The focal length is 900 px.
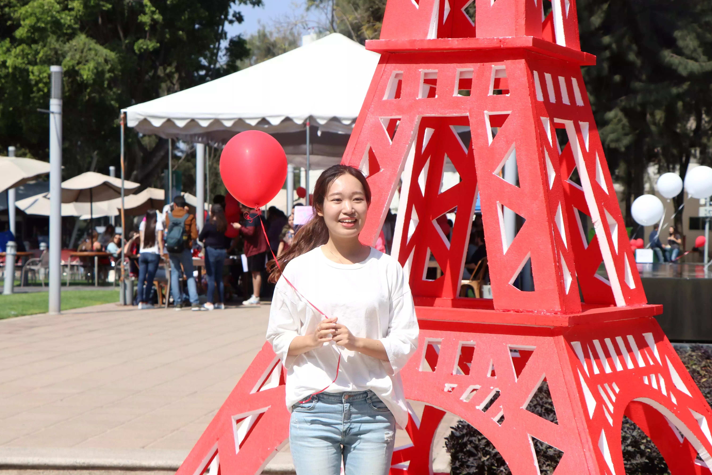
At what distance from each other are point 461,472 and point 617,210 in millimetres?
2505

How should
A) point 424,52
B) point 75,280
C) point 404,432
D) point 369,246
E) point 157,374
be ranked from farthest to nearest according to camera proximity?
point 75,280, point 157,374, point 404,432, point 424,52, point 369,246

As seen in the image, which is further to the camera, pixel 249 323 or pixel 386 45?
pixel 249 323

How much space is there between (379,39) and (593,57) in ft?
3.64

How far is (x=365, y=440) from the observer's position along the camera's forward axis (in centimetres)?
328

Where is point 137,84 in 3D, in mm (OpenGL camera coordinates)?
(-7809, 5453, -32215)

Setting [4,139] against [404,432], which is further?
[4,139]

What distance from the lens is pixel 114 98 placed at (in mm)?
29896

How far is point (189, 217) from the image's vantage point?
15848mm

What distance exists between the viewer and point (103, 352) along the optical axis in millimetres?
11041

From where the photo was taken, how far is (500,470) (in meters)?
6.15

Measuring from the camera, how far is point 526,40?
403 centimetres

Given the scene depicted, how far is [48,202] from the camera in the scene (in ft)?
107

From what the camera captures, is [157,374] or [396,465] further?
[157,374]

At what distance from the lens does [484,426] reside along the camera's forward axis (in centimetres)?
384

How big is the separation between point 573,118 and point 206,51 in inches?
1139

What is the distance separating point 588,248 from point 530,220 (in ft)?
3.06

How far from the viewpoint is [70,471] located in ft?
19.4

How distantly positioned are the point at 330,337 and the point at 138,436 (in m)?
4.12

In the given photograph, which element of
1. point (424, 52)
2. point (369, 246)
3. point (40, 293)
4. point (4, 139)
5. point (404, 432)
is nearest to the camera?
point (369, 246)

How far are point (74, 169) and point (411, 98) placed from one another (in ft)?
114

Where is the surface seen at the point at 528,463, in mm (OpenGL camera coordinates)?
(717, -939, -3719)

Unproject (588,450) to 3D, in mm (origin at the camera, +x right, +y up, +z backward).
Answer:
(932, -852, -3582)
